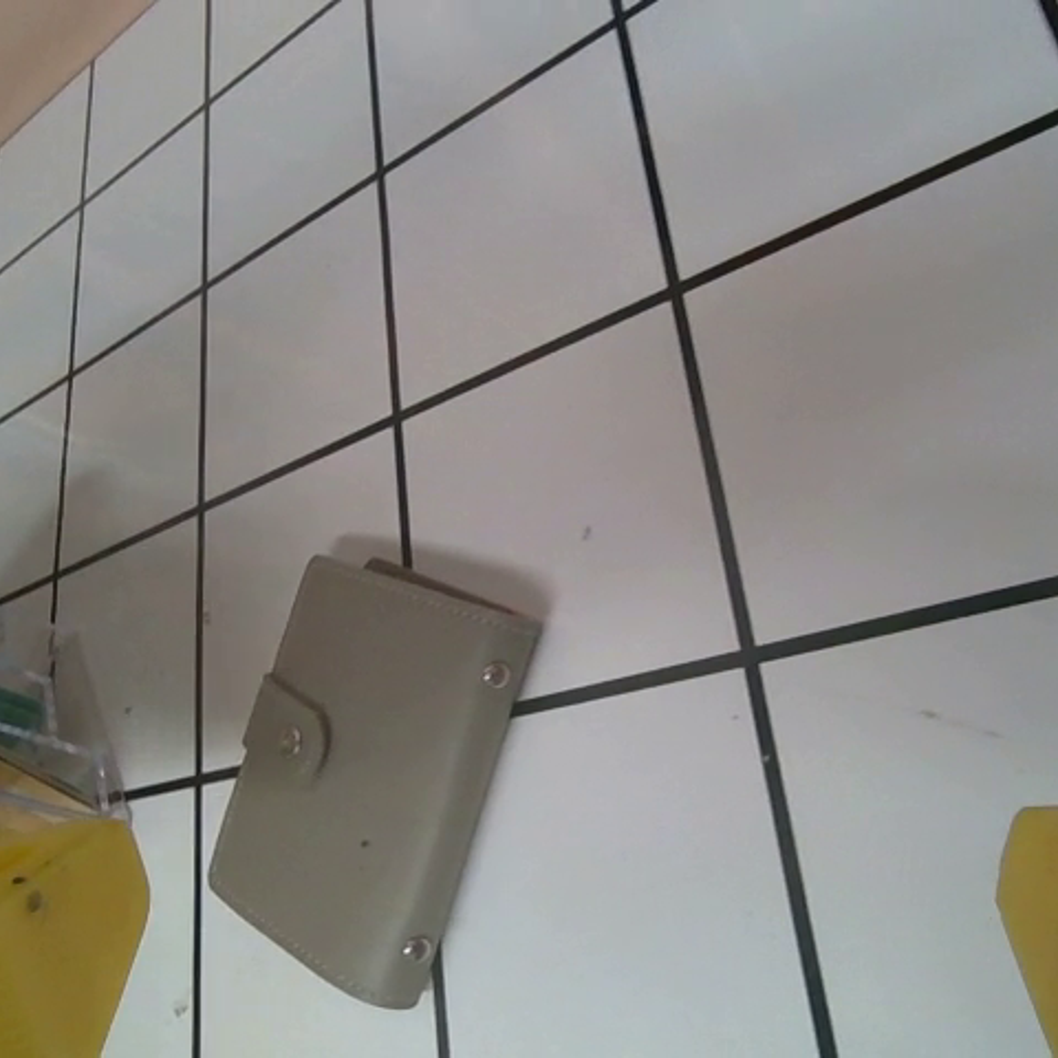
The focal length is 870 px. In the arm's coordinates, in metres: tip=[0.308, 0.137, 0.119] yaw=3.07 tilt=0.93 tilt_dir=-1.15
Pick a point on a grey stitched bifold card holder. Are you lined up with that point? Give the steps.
Grey stitched bifold card holder: at (382, 710)
Where the gripper would land if lowered vertically: (855, 838)
Error right in the image ≈ -0.115 m
Error up in the image ≈ 0.034 m
Image right, in the arm's axes = (cos(yaw), sin(yaw)) = (cos(3.07), sin(3.07)) = (-0.997, 0.072)
Image up, in the arm's axes = (-sin(yaw), cos(yaw)) = (-0.072, -0.997)
Move = error right × image right + error up × image up = -0.115 × (-0.997, 0.072) + 0.034 × (-0.072, -0.997) = (0.112, -0.042) m
Goal = tip + move = (0.308, 0.137) + (0.112, -0.042) = (0.420, 0.095) m
Length of the move = √(0.112² + (-0.042)²) = 0.120 m
Lined up (within 0.02 m)? 0.120 ≥ 0.02, so no
